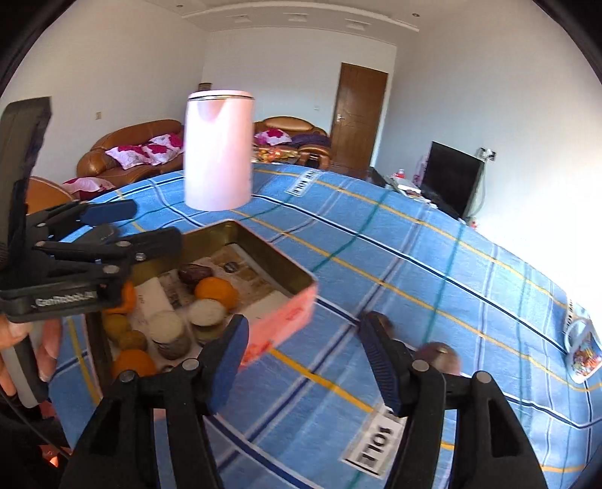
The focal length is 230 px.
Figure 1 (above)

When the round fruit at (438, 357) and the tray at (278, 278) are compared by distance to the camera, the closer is the round fruit.
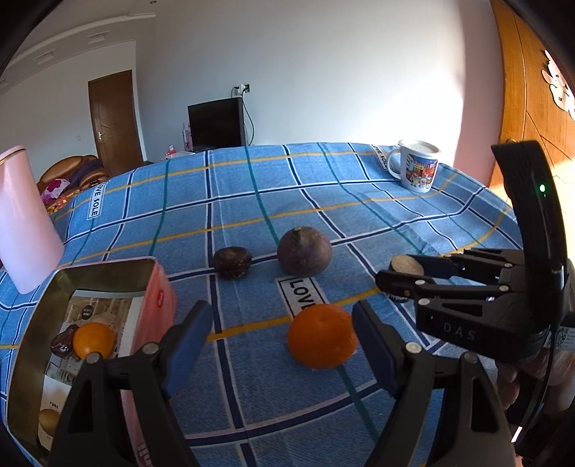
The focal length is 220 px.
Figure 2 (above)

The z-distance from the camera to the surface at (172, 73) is 71.6 inches.
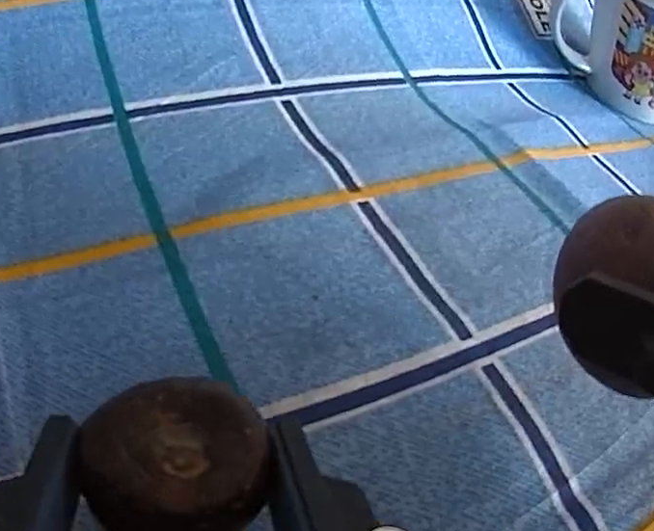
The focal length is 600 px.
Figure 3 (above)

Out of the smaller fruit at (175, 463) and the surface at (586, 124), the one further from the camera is the surface at (586, 124).
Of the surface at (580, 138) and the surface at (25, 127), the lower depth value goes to the surface at (25, 127).
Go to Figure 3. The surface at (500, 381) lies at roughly 6.8 inches from the camera.
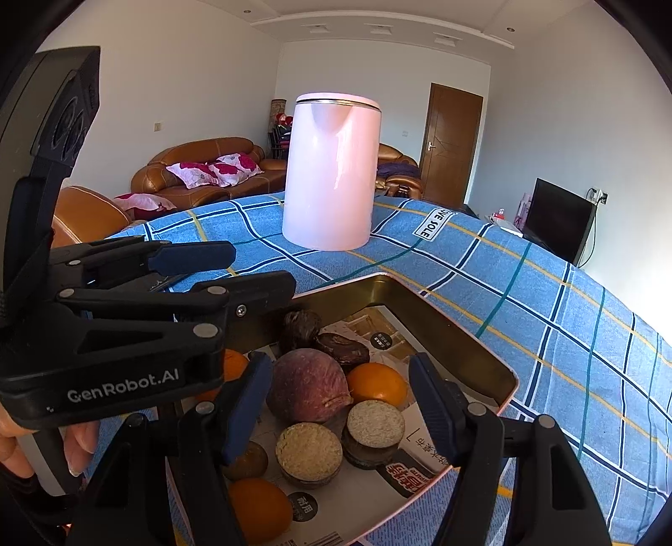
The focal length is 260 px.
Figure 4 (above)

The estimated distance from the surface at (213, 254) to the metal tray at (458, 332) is 6.9 inches.
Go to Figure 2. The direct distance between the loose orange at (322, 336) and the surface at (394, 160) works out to 17.9 inches.
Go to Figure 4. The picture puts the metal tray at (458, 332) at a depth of 6.8 inches.
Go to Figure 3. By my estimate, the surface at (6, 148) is 8.4 inches from the camera.
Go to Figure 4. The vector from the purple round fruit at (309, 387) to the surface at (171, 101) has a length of 128.5 inches.
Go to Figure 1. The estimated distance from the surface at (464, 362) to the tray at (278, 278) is 8.9 inches.
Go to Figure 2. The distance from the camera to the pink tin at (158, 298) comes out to 5.7 inches.
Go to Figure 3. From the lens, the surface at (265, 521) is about 5.1 inches away.
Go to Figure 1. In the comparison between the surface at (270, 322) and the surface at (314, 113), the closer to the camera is the surface at (270, 322).
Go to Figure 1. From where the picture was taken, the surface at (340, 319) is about 8.9 inches away.
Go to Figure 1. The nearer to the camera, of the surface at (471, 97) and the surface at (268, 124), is the surface at (471, 97).
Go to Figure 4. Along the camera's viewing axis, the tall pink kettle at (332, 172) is 11.9 inches out.
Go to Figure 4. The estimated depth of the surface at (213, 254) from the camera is 5.7 inches.
